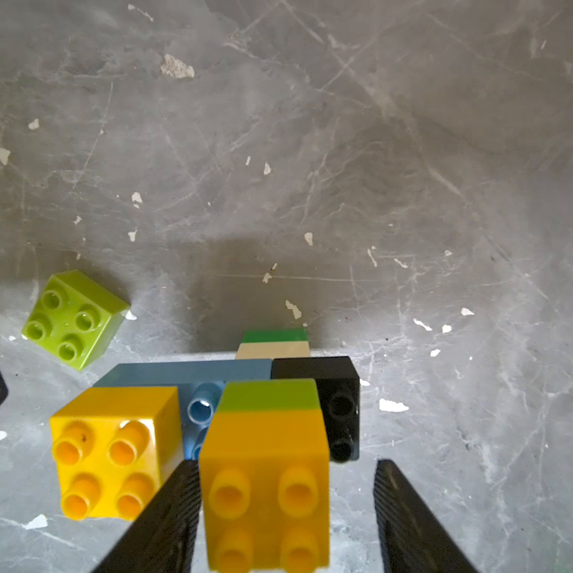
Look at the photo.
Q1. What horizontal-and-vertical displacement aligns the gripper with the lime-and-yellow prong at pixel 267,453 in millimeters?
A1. 4 mm left / 19 mm up

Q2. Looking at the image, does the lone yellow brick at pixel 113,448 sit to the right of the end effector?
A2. no

